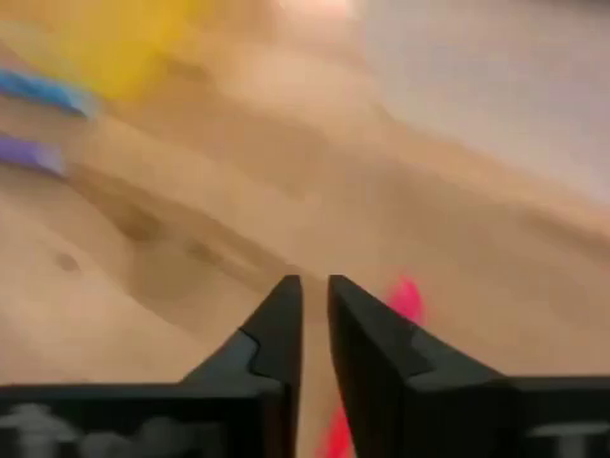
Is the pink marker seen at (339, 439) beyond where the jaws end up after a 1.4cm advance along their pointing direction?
Yep
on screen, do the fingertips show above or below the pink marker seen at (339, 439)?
Above
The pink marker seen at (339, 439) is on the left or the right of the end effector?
Right
